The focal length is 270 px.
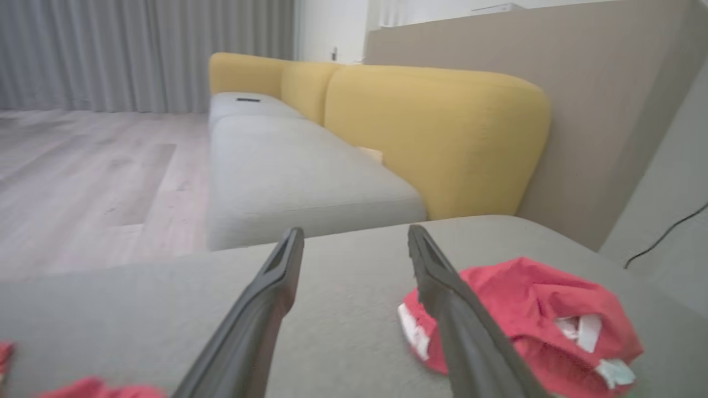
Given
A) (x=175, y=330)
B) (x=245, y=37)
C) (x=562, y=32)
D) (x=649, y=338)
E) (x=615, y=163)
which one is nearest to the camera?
(x=175, y=330)

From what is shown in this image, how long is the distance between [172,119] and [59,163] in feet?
4.904

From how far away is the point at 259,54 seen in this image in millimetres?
3195

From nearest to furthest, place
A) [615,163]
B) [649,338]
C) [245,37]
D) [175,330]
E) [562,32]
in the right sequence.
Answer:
[175,330]
[649,338]
[615,163]
[562,32]
[245,37]

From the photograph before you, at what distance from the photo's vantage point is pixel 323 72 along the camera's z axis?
1.607 meters

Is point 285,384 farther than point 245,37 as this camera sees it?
No

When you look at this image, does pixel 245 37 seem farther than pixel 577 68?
Yes

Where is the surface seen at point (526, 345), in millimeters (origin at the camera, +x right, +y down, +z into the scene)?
(159, 125, 244)

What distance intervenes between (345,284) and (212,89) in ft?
9.267

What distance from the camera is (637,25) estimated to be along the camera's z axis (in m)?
0.582

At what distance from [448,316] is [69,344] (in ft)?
1.106

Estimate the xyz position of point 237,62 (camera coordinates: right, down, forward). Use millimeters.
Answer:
(-1068, -1352, 2419)

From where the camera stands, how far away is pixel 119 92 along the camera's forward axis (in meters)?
2.784

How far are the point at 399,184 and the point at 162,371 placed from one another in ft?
2.287

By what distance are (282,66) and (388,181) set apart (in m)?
2.271

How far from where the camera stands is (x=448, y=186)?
770 millimetres

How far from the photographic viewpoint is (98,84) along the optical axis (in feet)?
8.784

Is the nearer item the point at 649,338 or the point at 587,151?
the point at 649,338

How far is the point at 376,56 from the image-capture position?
5.383ft

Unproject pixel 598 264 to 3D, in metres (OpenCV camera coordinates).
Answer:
(0.455, 0.100, 0.485)

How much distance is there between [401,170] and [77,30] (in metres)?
3.616

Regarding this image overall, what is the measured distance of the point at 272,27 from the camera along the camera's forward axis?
3.141 m

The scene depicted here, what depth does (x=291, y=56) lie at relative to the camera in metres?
3.350
